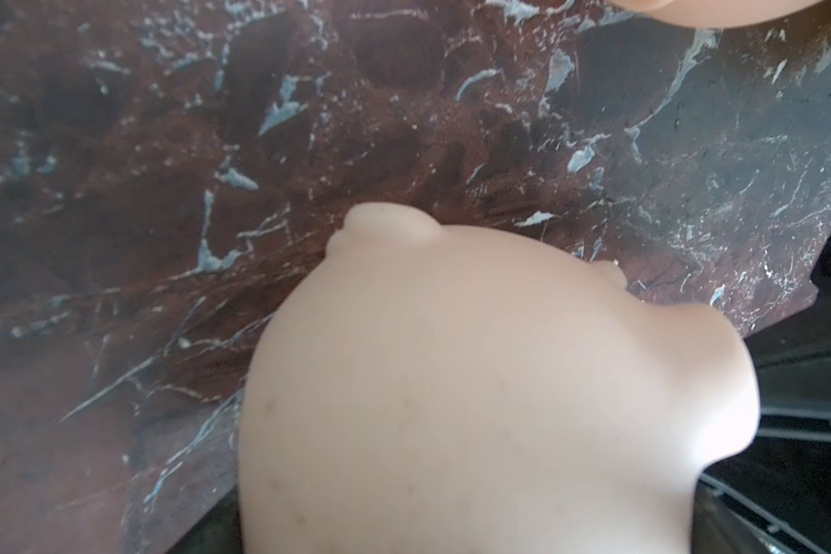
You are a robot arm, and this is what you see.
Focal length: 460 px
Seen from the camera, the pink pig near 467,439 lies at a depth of 7.1 cm.
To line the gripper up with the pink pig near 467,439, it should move 0.1 cm to the right and 3.1 cm up.
